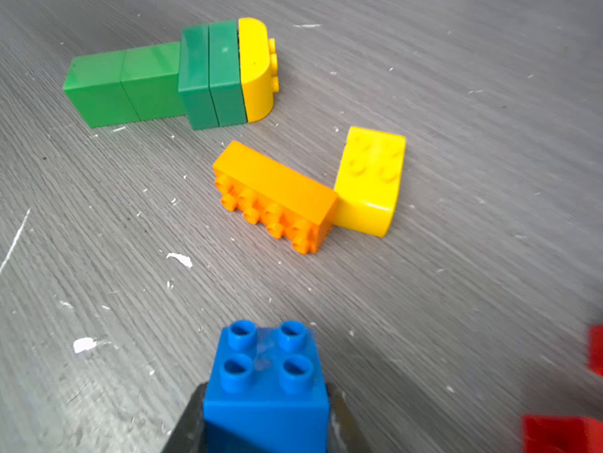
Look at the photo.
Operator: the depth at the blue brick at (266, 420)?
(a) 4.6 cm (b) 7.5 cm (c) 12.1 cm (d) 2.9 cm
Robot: b
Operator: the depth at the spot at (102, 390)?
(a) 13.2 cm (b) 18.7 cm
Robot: a
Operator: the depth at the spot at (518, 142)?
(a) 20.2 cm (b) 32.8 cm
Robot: a
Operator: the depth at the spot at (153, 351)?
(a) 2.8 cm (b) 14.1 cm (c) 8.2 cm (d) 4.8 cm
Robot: b
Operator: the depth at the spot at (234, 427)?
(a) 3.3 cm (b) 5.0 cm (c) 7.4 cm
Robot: c
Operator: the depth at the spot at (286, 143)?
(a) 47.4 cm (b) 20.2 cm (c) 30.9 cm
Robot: b
